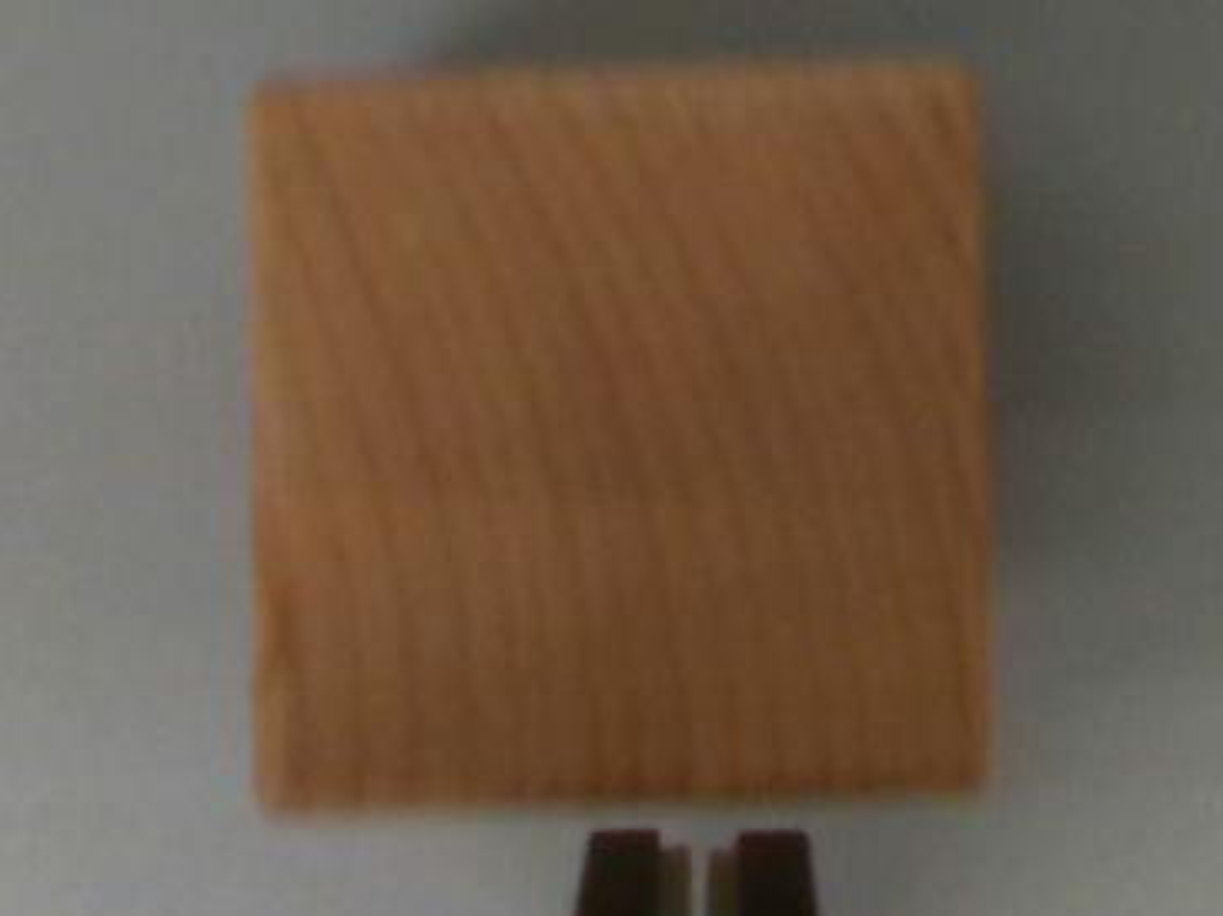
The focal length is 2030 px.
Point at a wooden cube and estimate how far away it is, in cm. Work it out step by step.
Location: (619, 372)
Opposite edges: (611, 67), (627, 796)
Apparent size = sqrt((627 - 611)**2 + (796 - 67)**2) = 729 px
Actual size ~ 4.3 cm
Depth = focal length * actual size / apparent size = 2030 * 4.3 / 729 = 12.0 cm
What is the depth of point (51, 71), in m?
0.16
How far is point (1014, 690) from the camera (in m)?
0.16
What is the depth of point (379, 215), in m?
0.12
